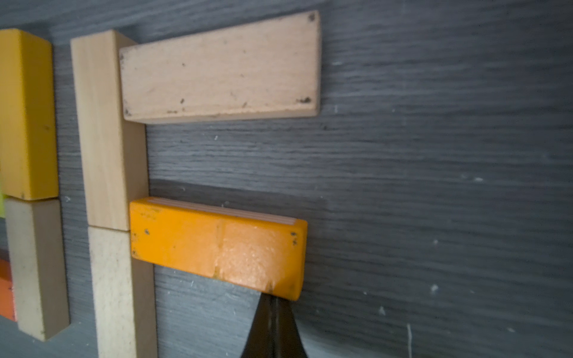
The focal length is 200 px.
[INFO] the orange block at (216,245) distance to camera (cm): 9
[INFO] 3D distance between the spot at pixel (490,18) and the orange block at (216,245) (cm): 12
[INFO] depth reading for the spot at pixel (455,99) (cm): 7
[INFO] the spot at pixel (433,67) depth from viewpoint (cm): 7
